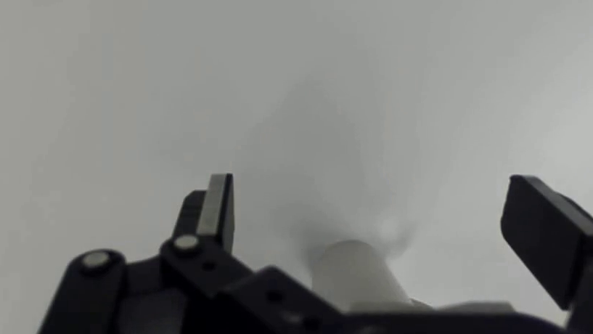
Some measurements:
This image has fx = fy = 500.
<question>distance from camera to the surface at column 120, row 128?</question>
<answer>37.6cm</answer>
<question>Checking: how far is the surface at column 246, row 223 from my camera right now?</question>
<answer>41.5cm</answer>
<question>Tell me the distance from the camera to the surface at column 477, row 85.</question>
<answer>38.0cm</answer>
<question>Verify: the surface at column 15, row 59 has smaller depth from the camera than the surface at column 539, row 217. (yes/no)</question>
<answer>No</answer>
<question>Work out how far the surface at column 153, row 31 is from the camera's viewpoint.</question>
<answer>34.9cm</answer>
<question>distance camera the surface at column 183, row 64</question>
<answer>36.0cm</answer>
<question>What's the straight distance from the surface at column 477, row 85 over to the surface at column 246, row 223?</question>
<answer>21.2cm</answer>
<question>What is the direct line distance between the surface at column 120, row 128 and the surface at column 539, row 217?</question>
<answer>31.1cm</answer>
